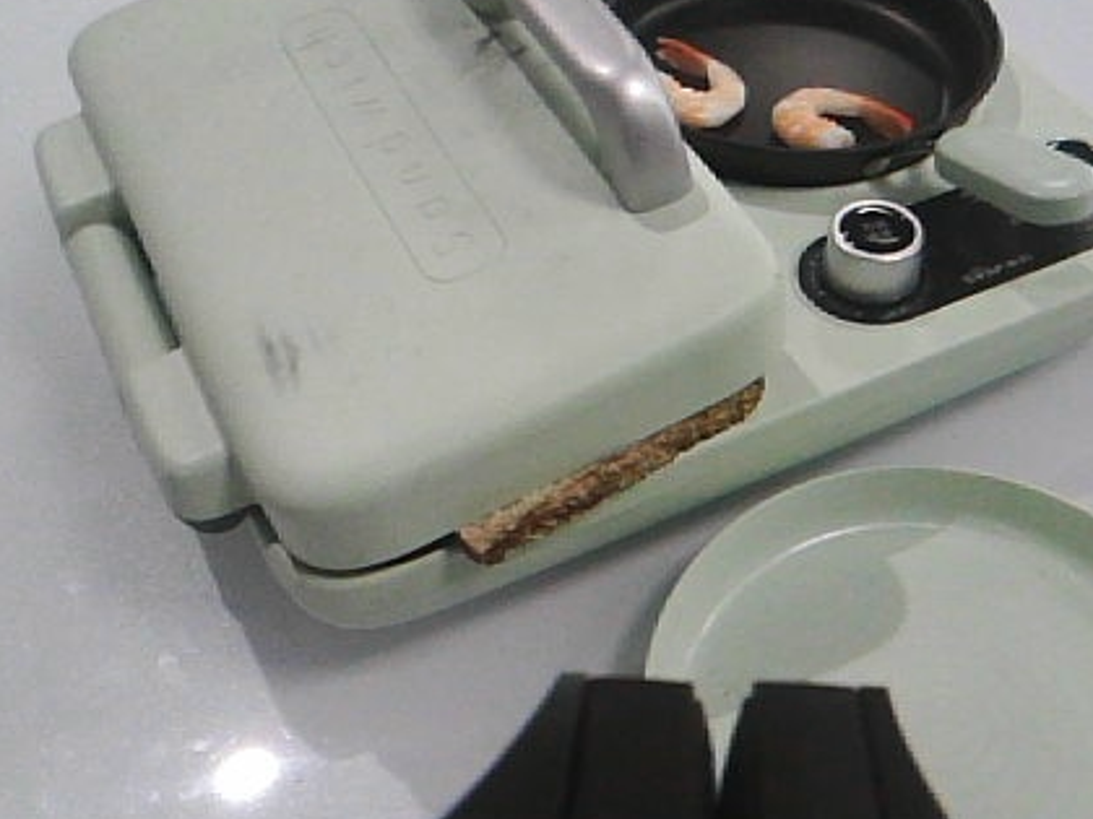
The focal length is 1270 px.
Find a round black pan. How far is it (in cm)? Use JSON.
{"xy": [802, 3], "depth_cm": 56.5}
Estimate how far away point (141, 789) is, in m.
0.386
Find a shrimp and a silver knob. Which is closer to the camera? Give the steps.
Shrimp: pixel (802, 115), depth ≈ 49.9 cm
Silver knob: pixel (875, 237), depth ≈ 43.3 cm
Compare the depths: 43.3 < 49.9
Closer: silver knob
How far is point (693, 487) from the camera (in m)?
0.409
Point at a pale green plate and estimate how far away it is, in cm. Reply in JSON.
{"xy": [1068, 687], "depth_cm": 40.9}
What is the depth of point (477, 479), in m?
0.353
